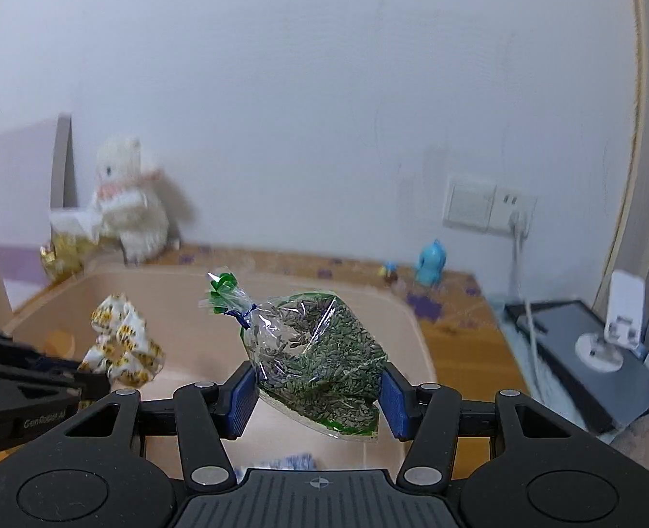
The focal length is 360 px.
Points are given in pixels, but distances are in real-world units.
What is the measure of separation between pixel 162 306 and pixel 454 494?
307 mm

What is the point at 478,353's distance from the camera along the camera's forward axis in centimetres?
40.6

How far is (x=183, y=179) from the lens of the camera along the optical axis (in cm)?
63.5

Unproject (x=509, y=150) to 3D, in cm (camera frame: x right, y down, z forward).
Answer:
(32.1, -20.2, 54.7)

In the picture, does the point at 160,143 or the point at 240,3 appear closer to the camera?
the point at 240,3

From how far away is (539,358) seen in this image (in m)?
0.484

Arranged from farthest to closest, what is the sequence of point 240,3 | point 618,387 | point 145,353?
point 240,3 → point 618,387 → point 145,353

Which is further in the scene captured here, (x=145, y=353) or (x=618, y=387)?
(x=618, y=387)

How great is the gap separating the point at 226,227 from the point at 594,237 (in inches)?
28.95

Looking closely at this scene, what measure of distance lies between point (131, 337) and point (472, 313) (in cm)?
45.1

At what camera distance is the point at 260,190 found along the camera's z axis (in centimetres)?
63.0

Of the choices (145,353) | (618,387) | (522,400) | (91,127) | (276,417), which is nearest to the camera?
(522,400)

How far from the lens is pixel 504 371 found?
1.226 feet

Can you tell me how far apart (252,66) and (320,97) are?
13.1 centimetres

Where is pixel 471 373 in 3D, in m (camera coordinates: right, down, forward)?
(0.167, 0.121, 0.371)

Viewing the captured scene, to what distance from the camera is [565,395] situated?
16.32 inches

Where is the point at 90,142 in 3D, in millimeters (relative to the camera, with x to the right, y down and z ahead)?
(-492, -267, 619)

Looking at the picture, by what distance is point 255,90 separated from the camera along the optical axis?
55.9 centimetres

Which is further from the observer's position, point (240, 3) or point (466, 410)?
point (240, 3)

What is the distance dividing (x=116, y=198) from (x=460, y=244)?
0.609m

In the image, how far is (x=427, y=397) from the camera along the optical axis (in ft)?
0.311

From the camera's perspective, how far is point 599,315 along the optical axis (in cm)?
61.2

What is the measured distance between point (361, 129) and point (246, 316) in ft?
1.661
